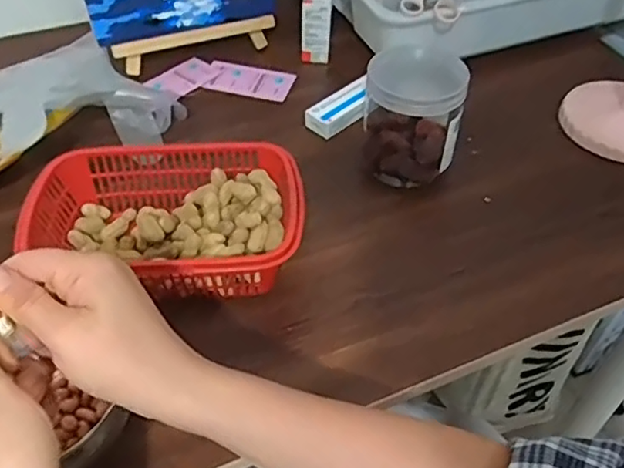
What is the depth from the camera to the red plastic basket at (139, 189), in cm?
47.6
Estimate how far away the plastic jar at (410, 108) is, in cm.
53.8
